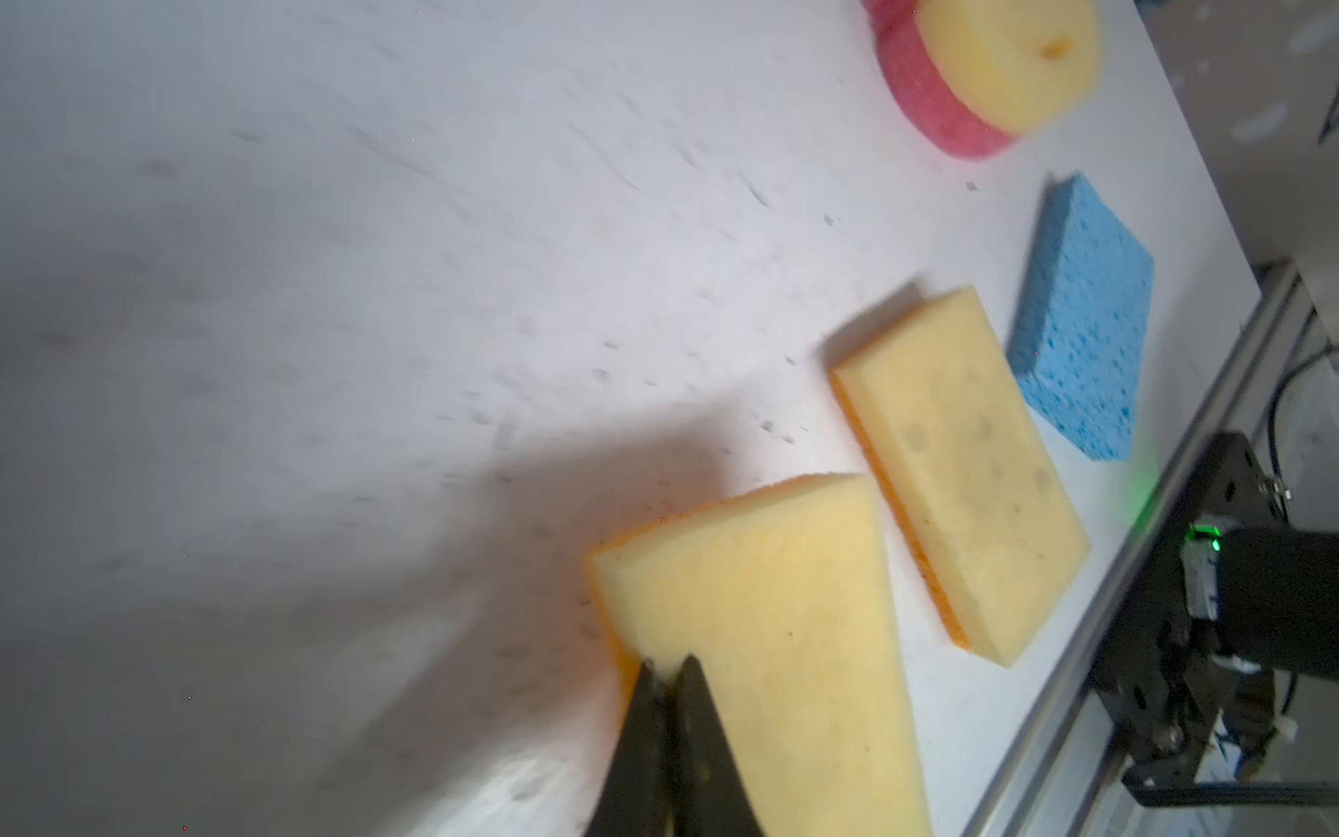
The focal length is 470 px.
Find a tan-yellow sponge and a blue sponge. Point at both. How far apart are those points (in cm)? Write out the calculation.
Tan-yellow sponge: pixel (927, 390), depth ≈ 16.9 cm
Blue sponge: pixel (1076, 344), depth ≈ 22.3 cm
Gap in the image plane ≈ 10.3 cm
Depth gap = 22.3 − 16.9 = 5.4 cm
Straight-line distance = √(gap in the image plane² + depth gap²) = √(10.3² + 5.4²) = 11.6 cm
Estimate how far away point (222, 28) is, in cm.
11.8
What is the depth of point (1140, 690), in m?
0.212
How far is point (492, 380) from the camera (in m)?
0.132
